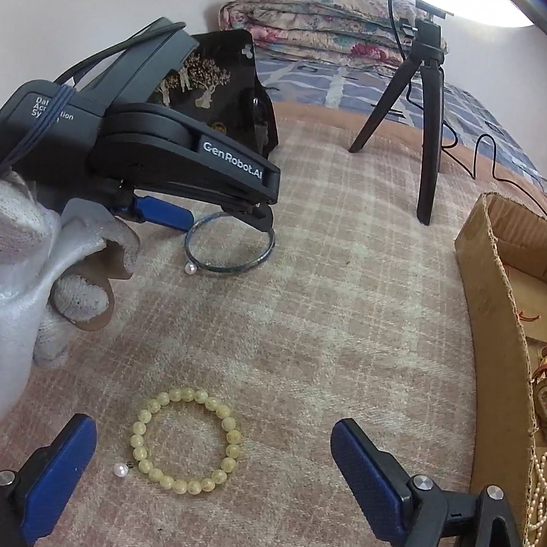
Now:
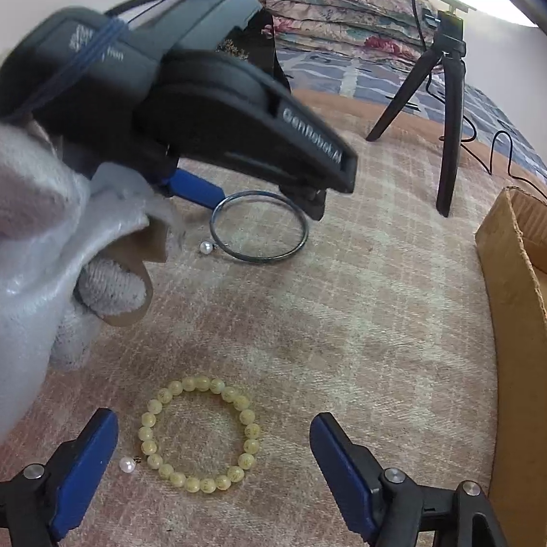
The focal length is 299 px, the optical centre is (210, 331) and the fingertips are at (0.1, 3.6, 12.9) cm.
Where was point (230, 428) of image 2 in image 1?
[213, 435]
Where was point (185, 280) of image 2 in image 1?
[172, 298]
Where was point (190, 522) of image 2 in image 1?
[179, 521]
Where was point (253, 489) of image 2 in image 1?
[236, 490]
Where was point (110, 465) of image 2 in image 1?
[104, 470]
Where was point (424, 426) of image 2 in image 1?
[399, 430]
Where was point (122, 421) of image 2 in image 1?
[115, 430]
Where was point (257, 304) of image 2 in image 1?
[237, 319]
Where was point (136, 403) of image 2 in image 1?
[128, 413]
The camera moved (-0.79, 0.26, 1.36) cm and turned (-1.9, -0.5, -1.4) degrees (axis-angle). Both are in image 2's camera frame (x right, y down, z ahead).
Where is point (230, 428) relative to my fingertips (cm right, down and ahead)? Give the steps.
Match in image 1: (213, 435)
Lens distortion: small
Without the rotation = (213, 435) rotated by (1.9, 0.5, 1.4) degrees = (213, 424)
Shift in x = 213 − 230 = -17 px
Pixels from centre = 213 − 210 = 3 px
Depth = (focal length × move right − pixels from centre × move ahead) / shift = (299 × (-0.79) − 3 × 1.36) / (-17) = (-236.21 − 4.08) / (-17) = -240.29 / (-17) = 14.1 cm
Right of the camera = (x − centre x) × depth / focal length = (230 − 210) × 14.1 / 299 = 0.9 cm
Down from the camera = (y − centre y) × depth / focal length = (428 − 331) × 14.1 / 299 = 4.6 cm
Offset = (right, down, depth) − fingertips = (0.9, 4.6, 14.1) − (0.1, 3.6, 12.9) = (0.8, 1.0, 1.2) cm
Between the fingers? maybe
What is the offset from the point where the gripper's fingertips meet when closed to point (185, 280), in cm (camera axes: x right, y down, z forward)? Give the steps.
Match in image 1: (172, 298)
Lens distortion: small
Without the rotation = (172, 298) rotated by (1.9, 0.5, 1.4) degrees = (175, 287)
Shift in x = 175 − 185 = -10 px
Pixels from centre = 175 − 210 = -35 px
Depth = (focal length × move right − pixels from centre × move ahead) / shift = (299 × (-0.79) − (-35) × 1.36) / (-10) = (-236.21 − (-47.6)) / (-10) = -188.61 / (-10) = 18.9 cm
Right of the camera = (x − centre x) × depth / focal length = (185 − 210) × 18.9 / 299 = -1.6 cm
Down from the camera = (y − centre y) × depth / focal length = (280 − 331) × 18.9 / 299 = -3.2 cm
Offset = (right, down, depth) − fingertips = (-1.6, -3.2, 18.9) − (0.1, 3.6, 12.9) = (-1.7, -6.8, 6.0) cm
Between the fingers? no
